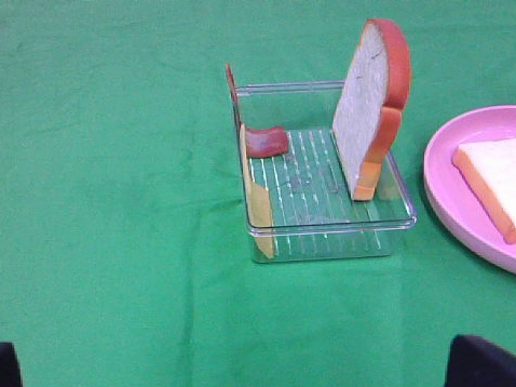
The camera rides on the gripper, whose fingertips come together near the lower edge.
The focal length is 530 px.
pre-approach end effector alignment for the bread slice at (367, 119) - 4.6 in right, then 0.2 in up
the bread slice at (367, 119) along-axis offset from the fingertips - 13.6 in
